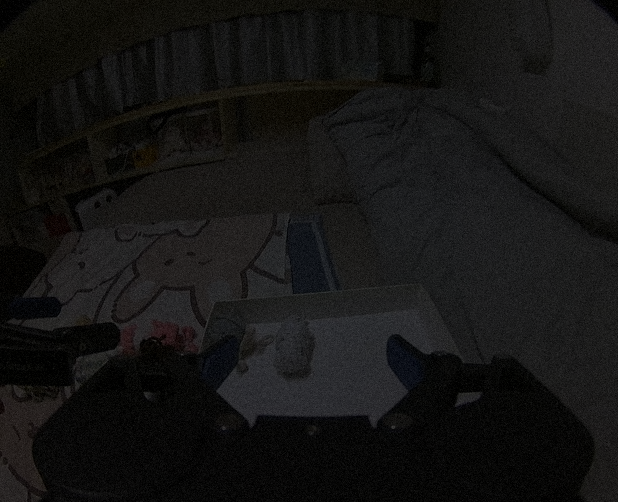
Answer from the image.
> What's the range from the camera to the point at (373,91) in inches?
Around 29.7 in.
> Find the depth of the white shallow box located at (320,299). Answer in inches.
Around 16.5 in.
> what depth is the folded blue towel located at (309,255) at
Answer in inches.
Around 22.4 in.
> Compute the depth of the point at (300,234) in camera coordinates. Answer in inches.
Around 24.7 in.
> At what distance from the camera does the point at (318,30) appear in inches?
Around 40.3 in.
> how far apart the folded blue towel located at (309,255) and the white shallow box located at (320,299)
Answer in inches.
Around 6.6 in.
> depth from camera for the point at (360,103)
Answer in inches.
Around 28.9 in.
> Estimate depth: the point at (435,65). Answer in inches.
Around 41.8 in.
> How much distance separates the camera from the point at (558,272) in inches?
Around 10.8 in.
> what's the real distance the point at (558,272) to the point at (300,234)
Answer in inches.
Around 19.7 in.
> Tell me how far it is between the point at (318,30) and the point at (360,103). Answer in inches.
Around 28.5 in.
